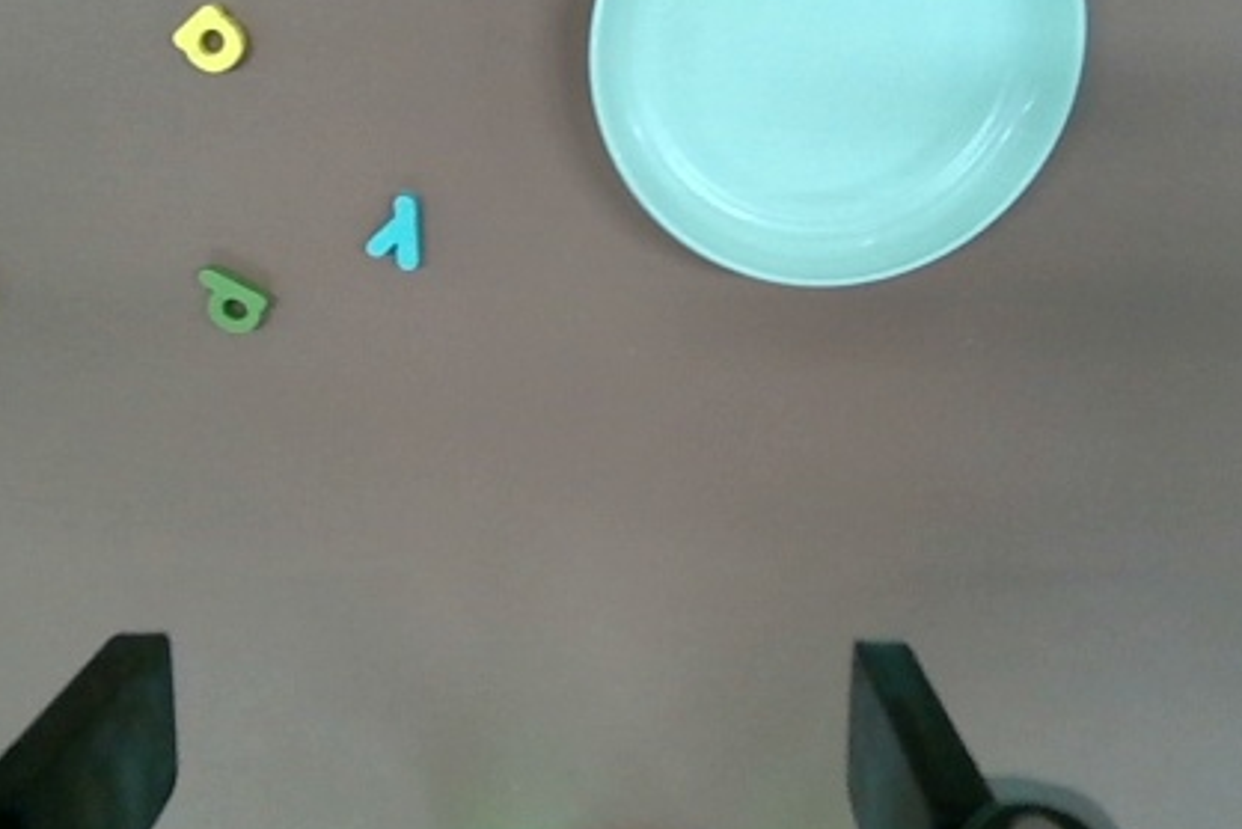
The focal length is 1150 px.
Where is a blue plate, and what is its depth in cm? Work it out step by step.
Pixel: (839, 22)
Edge pixels: (592, 40), (1083, 40)
Apparent size = 1083 - 592 = 491 px
Physical size ~ 19.7 cm
Depth = focal length * physical size / apparent size = 1150 * 19.7 / 491 = 46.1 cm
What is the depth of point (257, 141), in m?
0.504
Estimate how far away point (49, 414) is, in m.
0.555
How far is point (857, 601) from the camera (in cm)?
58.6
